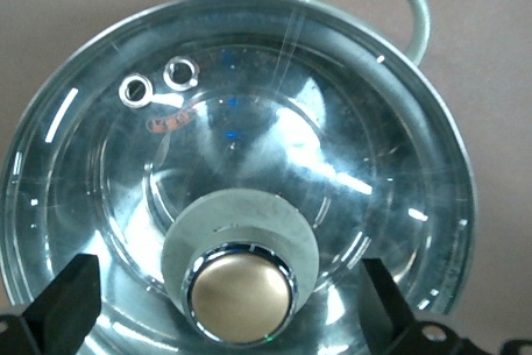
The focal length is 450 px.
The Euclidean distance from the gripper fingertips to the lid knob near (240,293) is 6 millimetres.
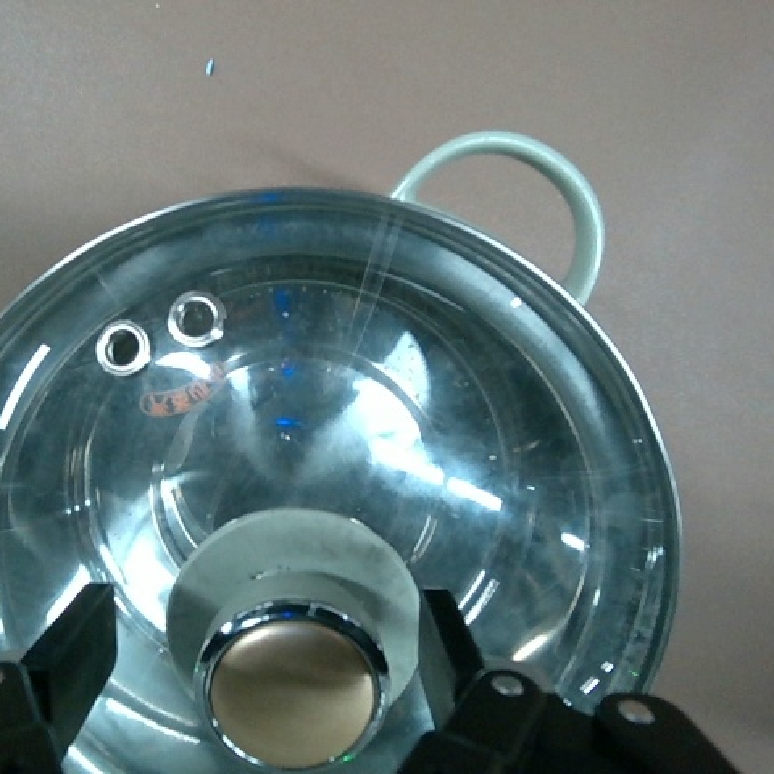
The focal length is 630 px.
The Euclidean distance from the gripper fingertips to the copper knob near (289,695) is 29 millimetres.
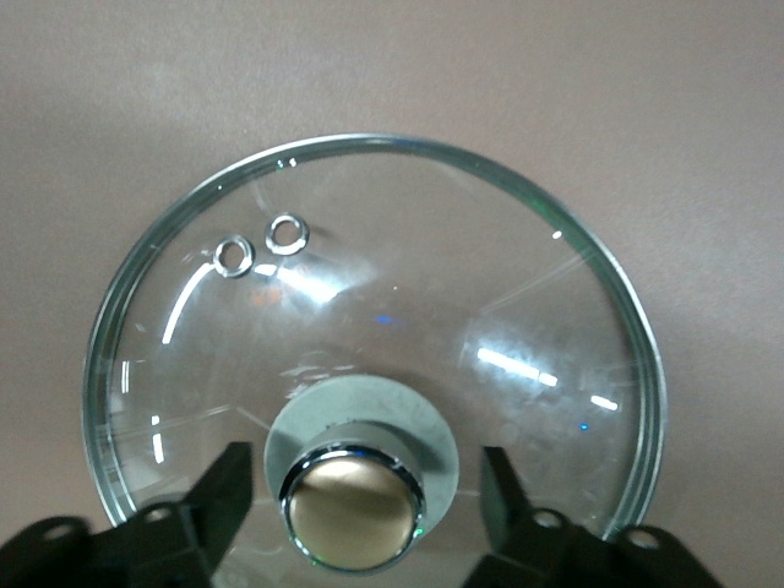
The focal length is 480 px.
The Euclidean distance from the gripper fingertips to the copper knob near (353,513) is 19 millimetres.
